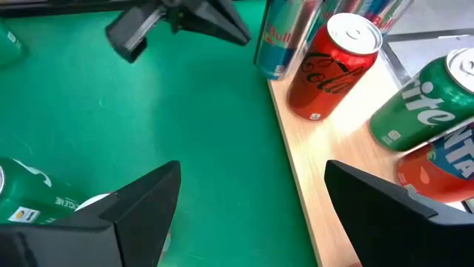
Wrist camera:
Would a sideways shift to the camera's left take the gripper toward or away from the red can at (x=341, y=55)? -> Away from
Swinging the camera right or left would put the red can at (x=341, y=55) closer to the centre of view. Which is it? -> Right
